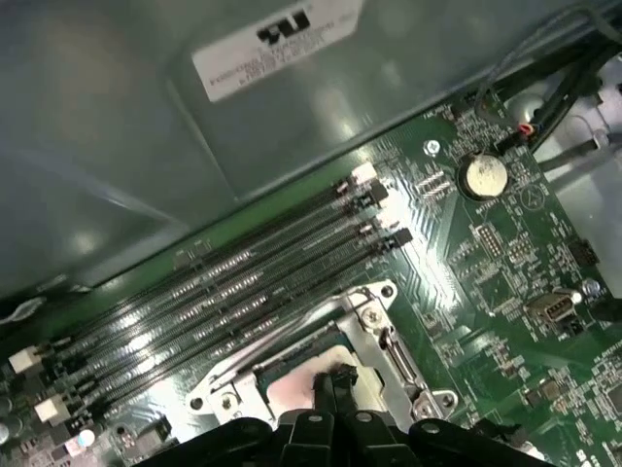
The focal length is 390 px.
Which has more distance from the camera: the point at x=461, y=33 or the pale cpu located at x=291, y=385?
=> The pale cpu located at x=291, y=385
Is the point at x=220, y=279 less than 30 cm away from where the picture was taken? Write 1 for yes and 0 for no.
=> 1
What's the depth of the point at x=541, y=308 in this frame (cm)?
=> Approximately 17.2 cm
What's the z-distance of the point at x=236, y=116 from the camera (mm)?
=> Approximately 82 mm
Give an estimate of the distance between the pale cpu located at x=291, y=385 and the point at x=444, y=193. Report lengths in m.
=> Approximately 0.111 m
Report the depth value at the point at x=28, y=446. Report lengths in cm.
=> Approximately 15.5 cm
